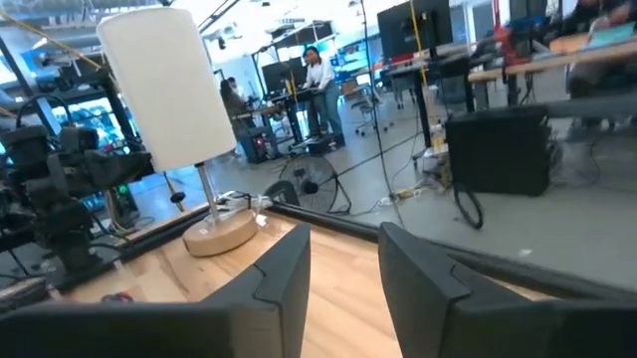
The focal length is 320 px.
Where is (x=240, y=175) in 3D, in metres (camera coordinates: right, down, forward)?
(-1.139, -0.079, 4.862)

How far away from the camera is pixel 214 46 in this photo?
538.4 cm

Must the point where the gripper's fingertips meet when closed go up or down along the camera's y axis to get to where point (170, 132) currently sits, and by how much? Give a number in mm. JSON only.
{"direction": "up", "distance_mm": 96}

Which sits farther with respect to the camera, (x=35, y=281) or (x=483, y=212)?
(x=483, y=212)

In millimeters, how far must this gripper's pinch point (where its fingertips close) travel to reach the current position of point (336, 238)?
442

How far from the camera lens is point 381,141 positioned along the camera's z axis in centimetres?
474.3

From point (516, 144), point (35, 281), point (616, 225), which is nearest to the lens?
point (35, 281)

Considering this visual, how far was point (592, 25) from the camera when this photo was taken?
7.782 feet

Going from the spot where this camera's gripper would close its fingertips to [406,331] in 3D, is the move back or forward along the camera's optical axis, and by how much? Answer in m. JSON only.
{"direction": "back", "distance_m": 0.027}

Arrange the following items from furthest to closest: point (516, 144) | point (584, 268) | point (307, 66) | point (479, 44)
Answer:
point (307, 66), point (479, 44), point (516, 144), point (584, 268)

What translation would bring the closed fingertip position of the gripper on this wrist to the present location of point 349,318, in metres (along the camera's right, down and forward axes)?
(0.027, 0.135, 0.248)

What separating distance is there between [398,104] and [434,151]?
3.17 meters

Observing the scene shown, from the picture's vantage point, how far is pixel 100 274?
634mm

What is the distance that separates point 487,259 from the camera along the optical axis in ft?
1.22

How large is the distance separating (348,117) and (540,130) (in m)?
3.96

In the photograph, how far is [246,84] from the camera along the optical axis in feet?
18.31

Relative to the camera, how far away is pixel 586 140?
2836 mm

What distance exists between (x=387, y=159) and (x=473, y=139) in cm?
154.6

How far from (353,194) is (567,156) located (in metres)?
1.82

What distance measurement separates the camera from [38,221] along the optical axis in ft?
1.86

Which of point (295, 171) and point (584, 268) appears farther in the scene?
point (295, 171)

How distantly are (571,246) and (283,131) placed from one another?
4447 mm

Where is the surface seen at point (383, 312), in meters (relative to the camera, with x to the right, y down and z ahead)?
(0.074, 0.145, 0.352)

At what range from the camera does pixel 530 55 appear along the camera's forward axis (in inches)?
97.26

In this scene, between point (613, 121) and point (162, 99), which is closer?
point (162, 99)

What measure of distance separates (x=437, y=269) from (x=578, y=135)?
3.79 meters

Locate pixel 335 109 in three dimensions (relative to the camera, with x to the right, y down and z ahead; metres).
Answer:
(0.304, -1.088, 4.957)
